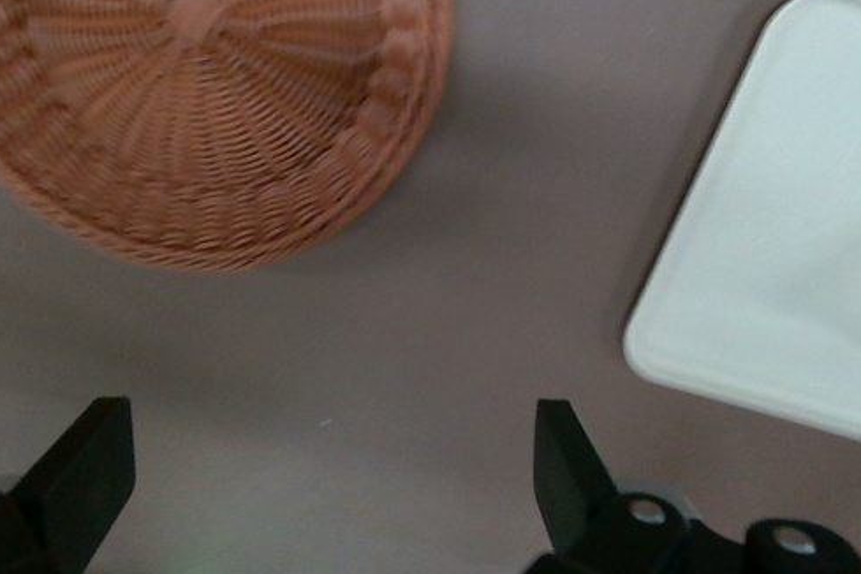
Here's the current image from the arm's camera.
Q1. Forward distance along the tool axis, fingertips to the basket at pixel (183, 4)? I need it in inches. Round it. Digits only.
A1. 10

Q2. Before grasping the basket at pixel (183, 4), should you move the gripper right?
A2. no

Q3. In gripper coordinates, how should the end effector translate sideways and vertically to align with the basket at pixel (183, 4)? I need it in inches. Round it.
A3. left by 4, up by 5

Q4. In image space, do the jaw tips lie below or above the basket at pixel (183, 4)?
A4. below

